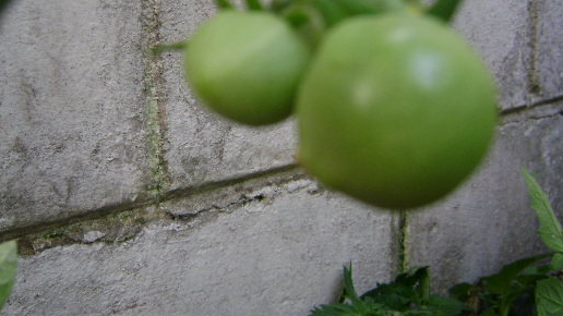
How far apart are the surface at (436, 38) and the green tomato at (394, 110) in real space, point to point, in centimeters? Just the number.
2
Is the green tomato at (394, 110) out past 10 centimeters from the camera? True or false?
True.
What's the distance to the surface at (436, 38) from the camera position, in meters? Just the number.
0.19
